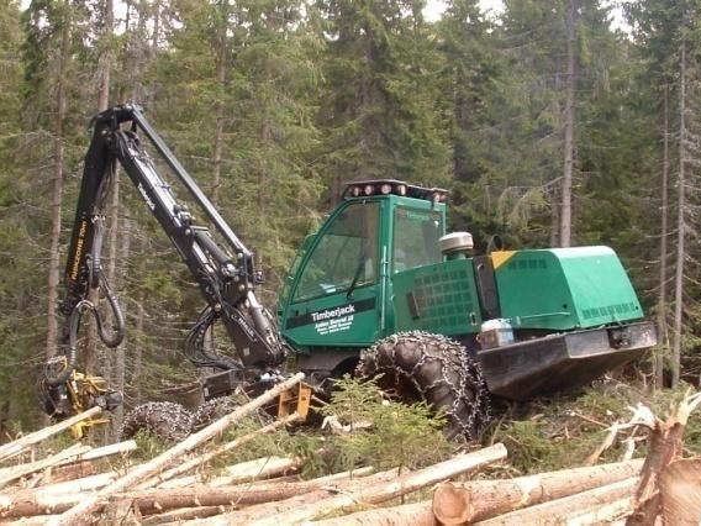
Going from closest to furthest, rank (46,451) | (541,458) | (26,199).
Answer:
1. (541,458)
2. (46,451)
3. (26,199)

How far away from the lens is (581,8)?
22339 millimetres

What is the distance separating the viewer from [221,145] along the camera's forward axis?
59.5 ft

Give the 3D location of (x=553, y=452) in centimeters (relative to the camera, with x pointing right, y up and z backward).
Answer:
(159, -149, -670)

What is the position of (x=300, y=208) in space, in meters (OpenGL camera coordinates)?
(-1.18, 1.30, -20.12)

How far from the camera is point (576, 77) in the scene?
885 inches

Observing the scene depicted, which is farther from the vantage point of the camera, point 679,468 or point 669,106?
point 669,106

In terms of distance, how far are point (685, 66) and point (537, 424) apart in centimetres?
1712

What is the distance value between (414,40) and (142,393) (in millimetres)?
12756

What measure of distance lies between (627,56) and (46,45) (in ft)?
54.6

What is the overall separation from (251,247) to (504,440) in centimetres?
1093

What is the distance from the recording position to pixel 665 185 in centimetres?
2257

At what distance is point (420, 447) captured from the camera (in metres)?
5.83

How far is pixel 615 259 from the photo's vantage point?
807cm

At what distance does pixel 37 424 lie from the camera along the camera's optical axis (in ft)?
60.9

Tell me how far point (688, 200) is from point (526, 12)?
665cm

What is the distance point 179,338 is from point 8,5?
13219 mm

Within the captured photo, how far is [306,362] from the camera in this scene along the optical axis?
9.39 m

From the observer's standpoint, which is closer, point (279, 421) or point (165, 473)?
point (165, 473)

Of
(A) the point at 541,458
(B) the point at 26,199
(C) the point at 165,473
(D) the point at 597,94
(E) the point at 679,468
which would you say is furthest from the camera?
(D) the point at 597,94

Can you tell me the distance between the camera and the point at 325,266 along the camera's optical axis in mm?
9218

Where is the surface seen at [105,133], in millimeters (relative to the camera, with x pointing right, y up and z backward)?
(-2910, 1532, -10120)

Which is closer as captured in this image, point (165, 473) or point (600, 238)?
point (165, 473)
